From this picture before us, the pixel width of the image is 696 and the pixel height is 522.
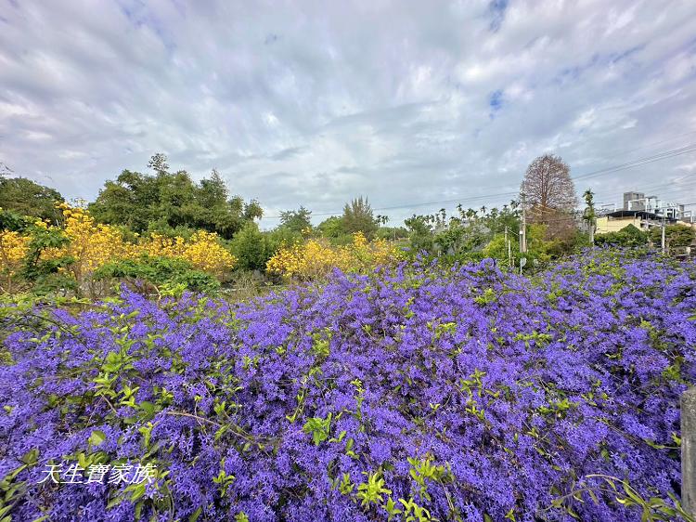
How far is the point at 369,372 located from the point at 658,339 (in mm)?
1754

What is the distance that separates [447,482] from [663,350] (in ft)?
5.19

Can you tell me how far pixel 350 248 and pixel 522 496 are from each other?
9601mm

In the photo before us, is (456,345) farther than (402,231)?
No

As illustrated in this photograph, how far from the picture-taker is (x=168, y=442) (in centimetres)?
104

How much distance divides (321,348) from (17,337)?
4.30 feet

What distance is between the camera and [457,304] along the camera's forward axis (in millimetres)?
2148

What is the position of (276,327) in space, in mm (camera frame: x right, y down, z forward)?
(-390, 360, 1575)

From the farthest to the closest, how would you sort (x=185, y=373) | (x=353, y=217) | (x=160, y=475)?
1. (x=353, y=217)
2. (x=185, y=373)
3. (x=160, y=475)

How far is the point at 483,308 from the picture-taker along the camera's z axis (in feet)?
7.24

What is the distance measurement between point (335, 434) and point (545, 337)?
4.87 ft

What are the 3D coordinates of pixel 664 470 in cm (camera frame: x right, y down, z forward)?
(144, 95, 132)

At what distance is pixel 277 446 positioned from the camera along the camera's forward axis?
3.76ft

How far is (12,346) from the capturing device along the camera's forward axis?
3.99 ft

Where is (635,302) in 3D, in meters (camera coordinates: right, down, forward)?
(2.17, 0.31, 2.19)

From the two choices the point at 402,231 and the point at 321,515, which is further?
the point at 402,231

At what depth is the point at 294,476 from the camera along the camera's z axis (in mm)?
1127

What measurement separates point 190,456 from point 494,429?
1270 mm

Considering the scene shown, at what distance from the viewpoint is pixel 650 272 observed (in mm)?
2863

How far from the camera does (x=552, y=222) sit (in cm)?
2295

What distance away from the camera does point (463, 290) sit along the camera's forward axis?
2.40 m

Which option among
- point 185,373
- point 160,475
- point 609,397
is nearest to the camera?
point 160,475

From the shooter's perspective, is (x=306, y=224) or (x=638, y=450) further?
(x=306, y=224)
